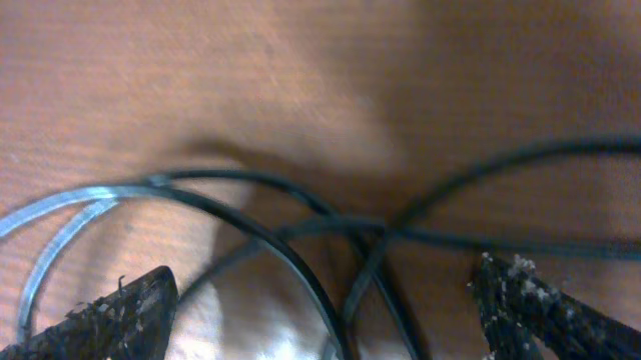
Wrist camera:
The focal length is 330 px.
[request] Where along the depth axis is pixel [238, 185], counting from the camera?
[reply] That's 11.6 cm.
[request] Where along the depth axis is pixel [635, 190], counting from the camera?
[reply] That's 9.2 cm.
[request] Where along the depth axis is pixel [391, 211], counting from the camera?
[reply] That's 10.5 cm.
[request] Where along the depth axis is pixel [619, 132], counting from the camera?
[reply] That's 9.3 cm.
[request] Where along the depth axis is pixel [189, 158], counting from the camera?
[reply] That's 12.0 cm.
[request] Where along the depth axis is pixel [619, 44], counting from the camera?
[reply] That's 9.5 cm.
